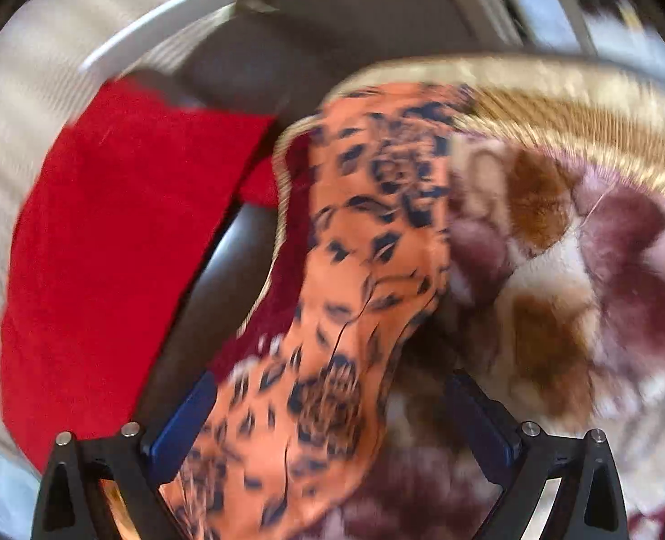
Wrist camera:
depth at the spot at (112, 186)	287 millimeters
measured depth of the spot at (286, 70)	358 millimeters
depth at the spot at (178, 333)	317 millimeters
